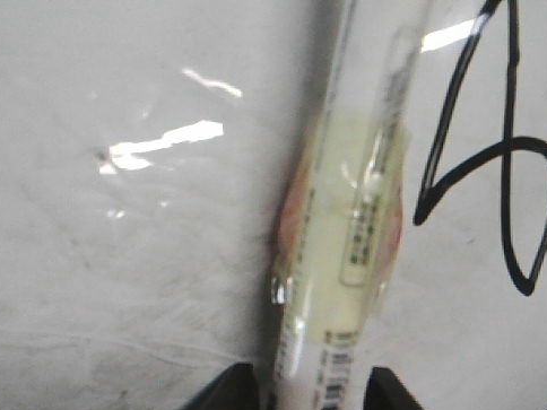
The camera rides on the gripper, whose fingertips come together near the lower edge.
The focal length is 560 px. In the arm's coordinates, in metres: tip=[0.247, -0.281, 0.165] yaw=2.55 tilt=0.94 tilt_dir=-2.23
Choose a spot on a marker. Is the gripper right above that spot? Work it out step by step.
Marker: pixel (341, 272)
Spot straight below the gripper: (307, 406)
Gap right in the image ≈ 0.002 m
Gap up in the image ≈ 0.017 m
Image right, in the arm's axes = (cos(yaw), sin(yaw)) = (cos(2.55), sin(2.55)) = (-0.830, 0.558)
Image up, in the arm's axes = (-sin(yaw), cos(yaw)) = (-0.558, -0.830)
Move = gap right · image right + gap up · image up = 0.002 · (-0.830, 0.558) + 0.017 · (-0.558, -0.830) = (-0.011, -0.013) m
New position = tip + move = (0.247, -0.281) + (-0.011, -0.013) = (0.236, -0.294) m
Length of the move = √((-0.011)² + (-0.013)²) = 0.017 m
Lined up (within 0.02 m)? 0.017 < 0.02, so yes
